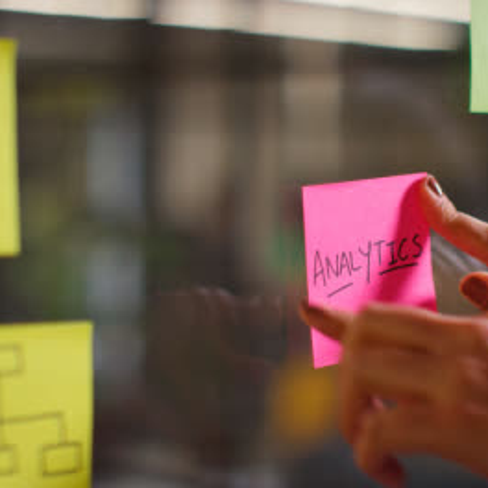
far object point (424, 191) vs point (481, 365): Point (424, 191).
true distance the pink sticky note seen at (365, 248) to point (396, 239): 0.016 m.
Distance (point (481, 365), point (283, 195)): 0.101 m.
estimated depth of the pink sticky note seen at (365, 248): 0.293 m.
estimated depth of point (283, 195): 0.291 m.
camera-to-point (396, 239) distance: 0.301 m.
